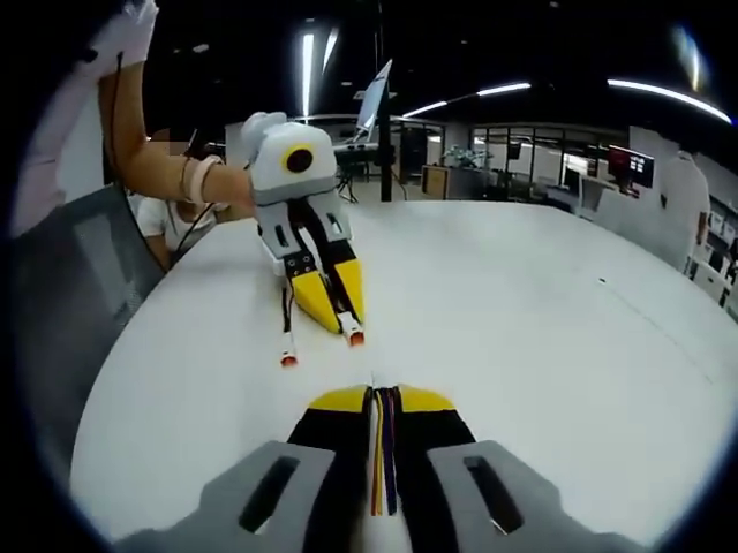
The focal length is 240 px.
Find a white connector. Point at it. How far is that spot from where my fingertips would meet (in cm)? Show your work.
Where the fingertips would meet: pixel (397, 379), depth ≈ 12.8 cm
White connector: pixel (352, 328), depth ≈ 17.1 cm
Forward = object depth − fingertip depth = 17.1 − 12.8 = 4.3 cm
Right of the fingertips ≈ -2.9 cm
Down from the fingertips ≈ -2.1 cm
Distance = √(forward² + right² + down²) = √(4.3² + (-2.9)² + (-2.1)²) = 5.6 cm
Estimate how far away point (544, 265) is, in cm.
28.2
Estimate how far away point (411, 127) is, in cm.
518.2
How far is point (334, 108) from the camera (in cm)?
491.8
